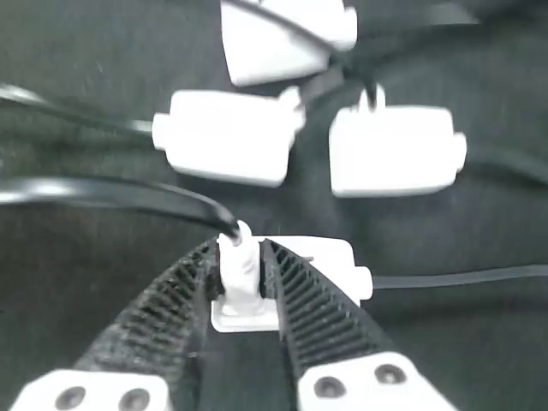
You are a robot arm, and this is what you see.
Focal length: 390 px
Distance of point x=356, y=173 from the lens in cm? A rough figure will do. 15 centimeters
Distance of point x=464, y=380 from the lens in cm? A rough figure will do. 16 centimeters
Distance of point x=534, y=50 from the lens in cm? A rough figure will do. 19 centimeters
Distance of point x=371, y=138 from the lens in cm? A rough figure will do. 15 centimeters
